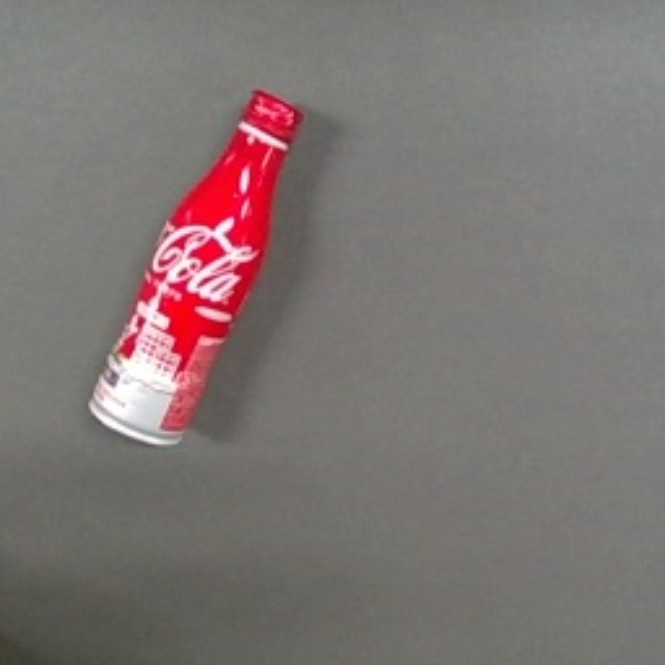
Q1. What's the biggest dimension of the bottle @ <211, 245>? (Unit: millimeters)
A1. Maybe 187 millimeters.

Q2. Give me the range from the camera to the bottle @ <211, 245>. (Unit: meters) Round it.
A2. 0.48 meters.

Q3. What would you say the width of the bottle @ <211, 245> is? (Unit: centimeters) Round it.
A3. 5 centimeters or so.

